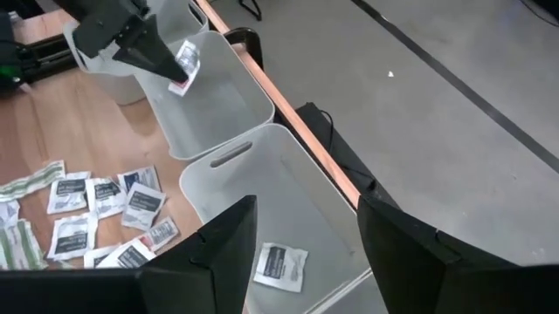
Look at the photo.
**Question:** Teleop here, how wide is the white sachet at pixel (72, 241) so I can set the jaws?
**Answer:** It measures about 5.3cm.

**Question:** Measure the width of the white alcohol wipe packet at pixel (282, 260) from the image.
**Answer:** Roughly 5.2cm.

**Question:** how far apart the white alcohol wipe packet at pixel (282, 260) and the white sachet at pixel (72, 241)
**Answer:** I'd say 26.4cm.

